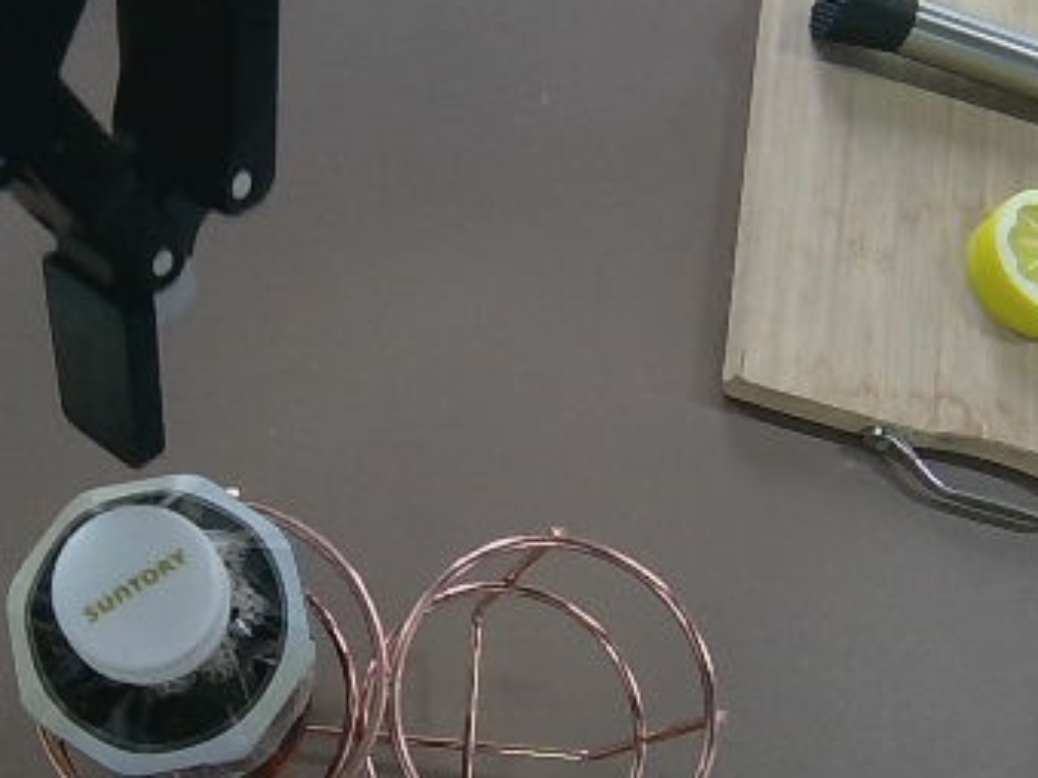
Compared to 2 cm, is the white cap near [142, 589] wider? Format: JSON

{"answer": true}

